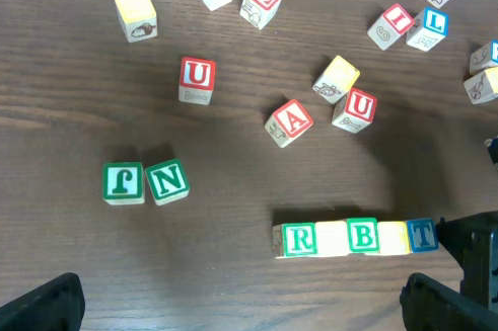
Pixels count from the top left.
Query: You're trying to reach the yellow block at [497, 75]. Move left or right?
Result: right
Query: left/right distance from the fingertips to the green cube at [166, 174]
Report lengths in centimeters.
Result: 5.9 cm left
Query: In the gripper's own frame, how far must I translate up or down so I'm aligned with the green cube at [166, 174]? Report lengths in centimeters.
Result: 4.5 cm down
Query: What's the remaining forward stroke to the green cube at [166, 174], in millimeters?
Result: ~172 mm
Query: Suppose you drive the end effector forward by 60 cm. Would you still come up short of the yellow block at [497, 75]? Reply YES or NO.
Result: NO
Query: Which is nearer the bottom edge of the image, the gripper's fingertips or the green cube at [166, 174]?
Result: the gripper's fingertips
